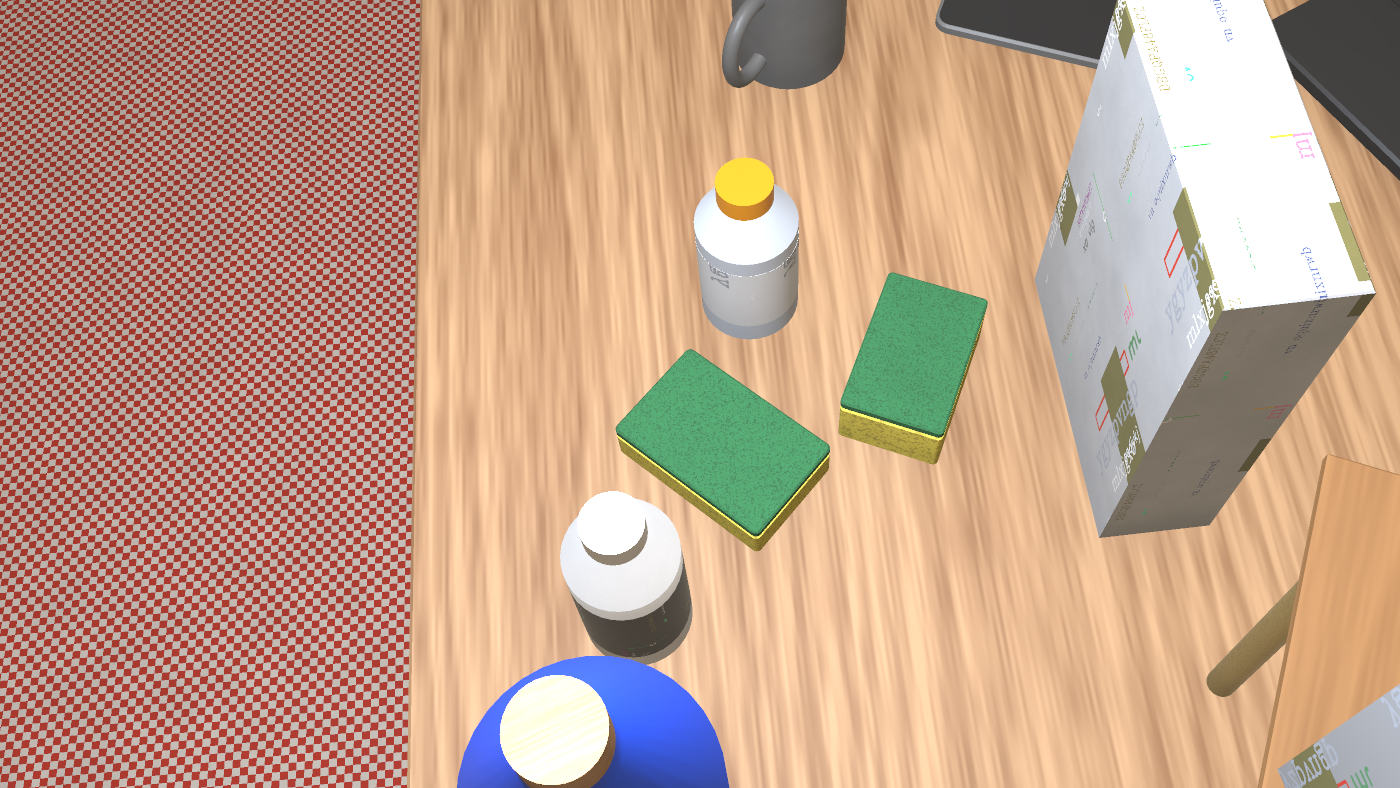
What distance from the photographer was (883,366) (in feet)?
2.39

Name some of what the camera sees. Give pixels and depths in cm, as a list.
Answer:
- sponge [911, 367]: 72.6 cm
- mug [784, 42]: 82.9 cm

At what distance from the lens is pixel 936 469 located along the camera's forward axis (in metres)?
0.74

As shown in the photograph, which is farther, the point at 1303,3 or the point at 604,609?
the point at 1303,3

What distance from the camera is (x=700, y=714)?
17.76 inches

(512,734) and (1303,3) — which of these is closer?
(512,734)

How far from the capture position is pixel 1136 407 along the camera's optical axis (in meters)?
0.63

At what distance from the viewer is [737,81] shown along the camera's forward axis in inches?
32.46

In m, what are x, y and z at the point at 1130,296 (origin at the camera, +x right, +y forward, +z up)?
(0.193, 0.620, 0.044)

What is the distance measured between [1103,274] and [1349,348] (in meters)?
0.20

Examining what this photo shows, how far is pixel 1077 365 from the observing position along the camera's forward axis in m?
0.72

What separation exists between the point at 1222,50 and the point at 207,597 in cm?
144.6

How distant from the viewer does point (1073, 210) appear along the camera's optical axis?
696mm

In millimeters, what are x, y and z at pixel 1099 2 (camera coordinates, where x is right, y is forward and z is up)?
(253, 874, 248)

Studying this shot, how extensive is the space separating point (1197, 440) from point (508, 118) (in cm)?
46.7

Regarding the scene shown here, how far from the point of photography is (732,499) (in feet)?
2.33

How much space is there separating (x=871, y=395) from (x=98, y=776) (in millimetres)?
1260

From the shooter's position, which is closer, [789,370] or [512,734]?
[512,734]
